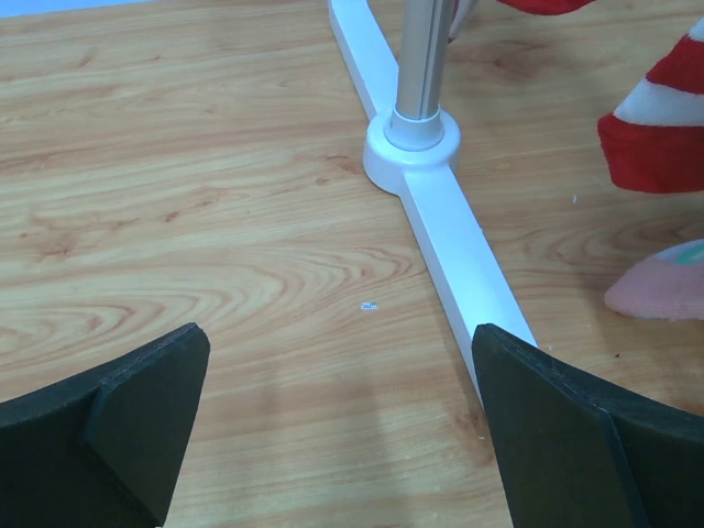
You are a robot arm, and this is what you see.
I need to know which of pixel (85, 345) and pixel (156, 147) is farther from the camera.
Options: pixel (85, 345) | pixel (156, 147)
pixel (156, 147)
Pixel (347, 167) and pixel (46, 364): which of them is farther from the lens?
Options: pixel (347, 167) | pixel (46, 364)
pixel (347, 167)
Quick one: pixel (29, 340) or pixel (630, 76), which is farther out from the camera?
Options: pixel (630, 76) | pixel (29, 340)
pixel (630, 76)
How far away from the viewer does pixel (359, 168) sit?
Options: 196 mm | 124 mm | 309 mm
309 mm
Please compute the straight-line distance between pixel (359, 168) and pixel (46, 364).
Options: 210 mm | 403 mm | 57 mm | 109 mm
210 mm
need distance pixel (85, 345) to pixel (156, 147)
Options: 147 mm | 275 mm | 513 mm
147 mm
